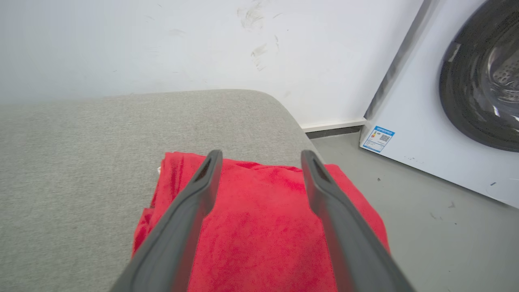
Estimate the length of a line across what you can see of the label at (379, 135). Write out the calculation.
Physical size ≈ 10.5 cm
Endpoints: (371, 149), (385, 128)
Size in pixels = sqrt((385 - 371)^2 + (149 - 128)^2) = 25 px
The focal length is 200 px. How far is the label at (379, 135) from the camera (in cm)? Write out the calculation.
Depth = focal length * physical size / size in pixels = 200 * 10.5 / 25 = 84.0 cm
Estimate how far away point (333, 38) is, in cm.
58.6
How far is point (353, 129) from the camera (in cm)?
91.6
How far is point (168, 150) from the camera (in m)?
0.250
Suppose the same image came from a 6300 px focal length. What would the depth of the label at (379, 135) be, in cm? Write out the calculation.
Depth = focal length * physical size / size in pixels = 6300 * 10.5 / 25 = 2646.0 cm
